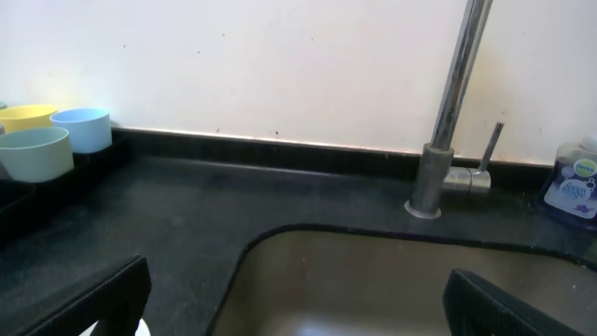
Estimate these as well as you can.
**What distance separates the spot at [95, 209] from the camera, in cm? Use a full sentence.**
The spot at [95, 209] has a depth from the camera of 39.1cm.

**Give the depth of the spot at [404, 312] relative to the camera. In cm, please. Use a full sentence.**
The distance between the lens and the spot at [404, 312] is 39.4cm.

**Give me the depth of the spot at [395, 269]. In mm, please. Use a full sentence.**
The spot at [395, 269] sits 380mm from the camera.

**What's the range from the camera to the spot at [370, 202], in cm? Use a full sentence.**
The spot at [370, 202] sits 42.9cm from the camera.

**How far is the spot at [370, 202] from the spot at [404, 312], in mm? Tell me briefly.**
Straight-line distance, the spot at [370, 202] to the spot at [404, 312]: 148mm.

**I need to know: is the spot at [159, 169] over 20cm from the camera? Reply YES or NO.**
YES

